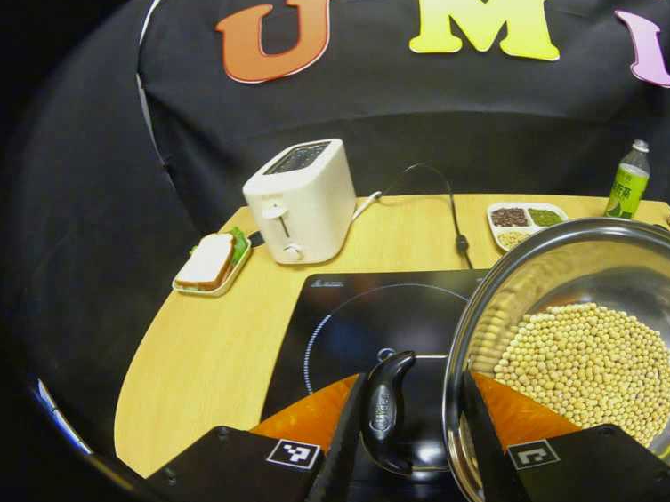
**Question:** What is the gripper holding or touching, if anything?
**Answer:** The rim of a metal bowl or pot

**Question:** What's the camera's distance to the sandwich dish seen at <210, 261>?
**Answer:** 463 mm

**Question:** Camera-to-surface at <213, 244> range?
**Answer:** 498 mm

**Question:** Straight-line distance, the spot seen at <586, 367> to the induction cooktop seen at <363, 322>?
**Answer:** 217 mm

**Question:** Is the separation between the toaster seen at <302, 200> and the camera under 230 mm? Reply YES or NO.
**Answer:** NO

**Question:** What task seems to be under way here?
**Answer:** The gripper seems to be moving or handling a metal container of beans near the cooktop.

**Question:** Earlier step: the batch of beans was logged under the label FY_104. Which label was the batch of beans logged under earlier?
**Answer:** The batch of beans was logged under the label FY_104.

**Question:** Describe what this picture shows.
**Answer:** A gripper reaches over a wooden table with a black cooktop, a metal container of pale yellow beans, a white toaster, a sandwich on a dish, a divided dish of beans or grains and a green-labelled bottle.

